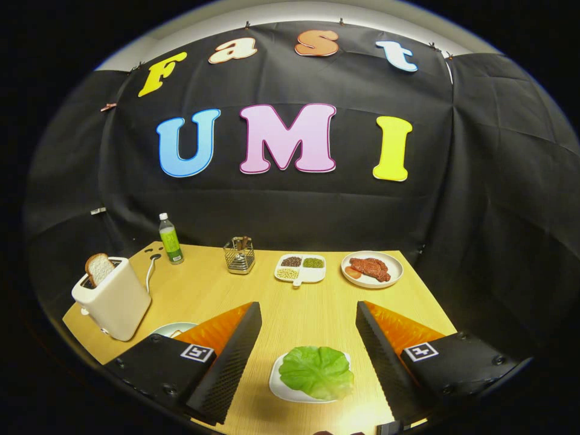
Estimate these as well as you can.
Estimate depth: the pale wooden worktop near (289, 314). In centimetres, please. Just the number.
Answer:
42.8
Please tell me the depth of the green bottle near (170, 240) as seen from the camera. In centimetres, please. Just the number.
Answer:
63.7
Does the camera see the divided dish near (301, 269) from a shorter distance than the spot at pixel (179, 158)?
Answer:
yes
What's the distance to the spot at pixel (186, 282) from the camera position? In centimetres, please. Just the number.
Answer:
55.9
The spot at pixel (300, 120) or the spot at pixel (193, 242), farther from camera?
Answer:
spot at pixel (193, 242)
